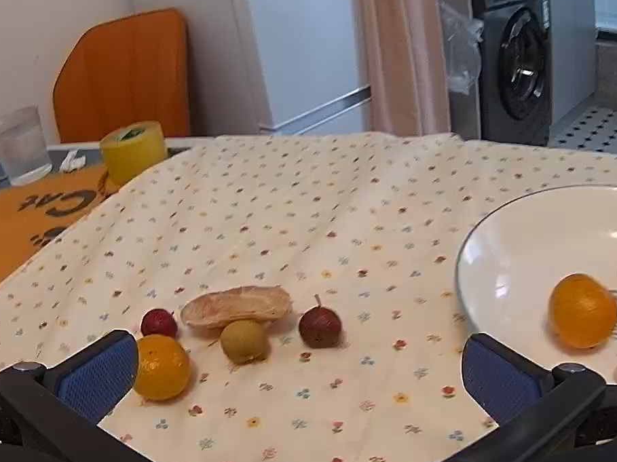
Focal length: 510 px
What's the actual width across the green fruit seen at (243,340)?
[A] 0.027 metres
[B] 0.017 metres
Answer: A
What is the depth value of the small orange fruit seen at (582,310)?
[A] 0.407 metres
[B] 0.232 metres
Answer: B
